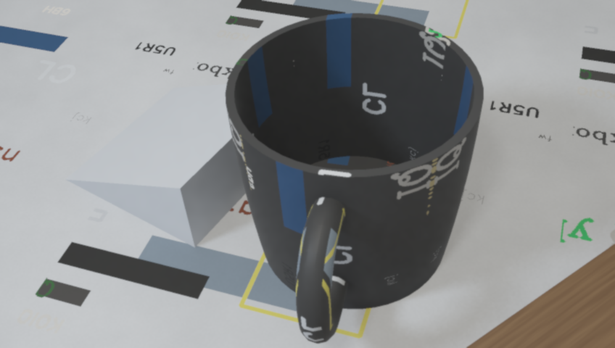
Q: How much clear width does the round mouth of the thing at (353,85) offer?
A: ~0.08 metres.
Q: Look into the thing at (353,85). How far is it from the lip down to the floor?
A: ~0.06 metres.
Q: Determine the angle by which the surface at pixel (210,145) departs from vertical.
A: ~65°.
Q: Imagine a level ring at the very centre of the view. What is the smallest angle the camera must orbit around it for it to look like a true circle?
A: ~44°.
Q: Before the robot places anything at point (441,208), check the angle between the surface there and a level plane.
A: ~87°.
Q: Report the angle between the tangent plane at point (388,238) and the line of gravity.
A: ~3°.
